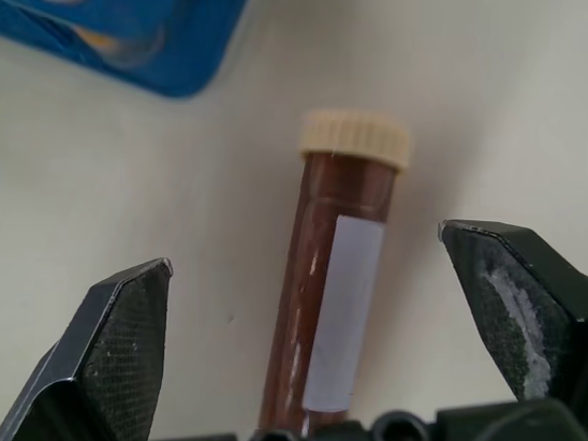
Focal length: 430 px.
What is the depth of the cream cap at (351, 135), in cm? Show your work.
Real size ≈ 3.4 cm
Edges: (303, 128), (410, 144)
Size in pixels = √((410 - 303)² + (144 - 128)²) = 108 px
Depth = focal length × real size / size in pixels = 430 × 3.4 / 108 = 13.5 cm
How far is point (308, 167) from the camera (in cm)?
13.3
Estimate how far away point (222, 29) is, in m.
0.142
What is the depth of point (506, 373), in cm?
7.8
